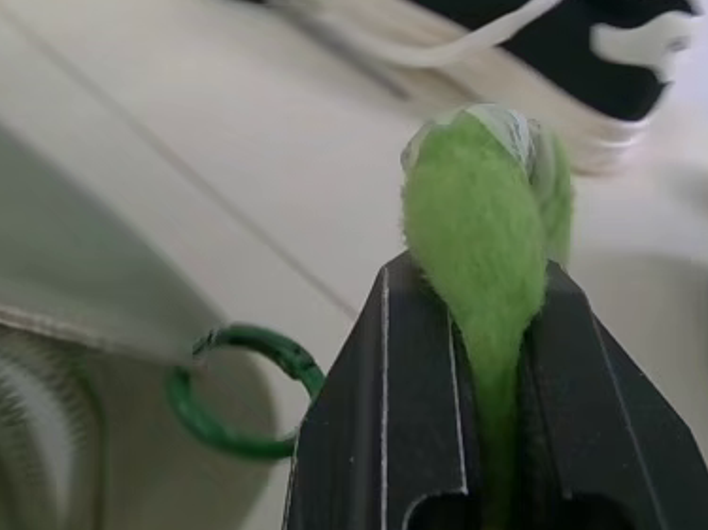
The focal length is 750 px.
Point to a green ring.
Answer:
(236, 385)

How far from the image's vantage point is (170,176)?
1.118 ft

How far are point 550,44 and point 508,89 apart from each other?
0.035m

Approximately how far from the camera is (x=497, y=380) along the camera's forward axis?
0.067 meters

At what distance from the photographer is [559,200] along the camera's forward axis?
0.094 metres

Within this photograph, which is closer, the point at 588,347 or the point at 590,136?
the point at 588,347

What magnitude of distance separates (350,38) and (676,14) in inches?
7.25

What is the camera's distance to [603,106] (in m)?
0.416

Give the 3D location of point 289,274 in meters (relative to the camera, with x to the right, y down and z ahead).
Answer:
(-0.028, 0.004, 0.326)

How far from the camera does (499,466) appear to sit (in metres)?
0.068

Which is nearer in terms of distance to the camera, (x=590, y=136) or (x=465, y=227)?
(x=465, y=227)

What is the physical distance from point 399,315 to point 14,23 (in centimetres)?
37.5

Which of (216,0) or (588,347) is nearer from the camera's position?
(588,347)

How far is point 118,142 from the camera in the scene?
13.52 inches

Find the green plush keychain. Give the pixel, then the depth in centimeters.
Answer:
[484, 234], 7.3 centimeters

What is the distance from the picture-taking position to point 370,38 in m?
0.428

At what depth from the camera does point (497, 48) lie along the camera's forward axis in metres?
0.403

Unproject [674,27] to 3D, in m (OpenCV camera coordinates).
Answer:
(0.174, -0.129, 0.388)
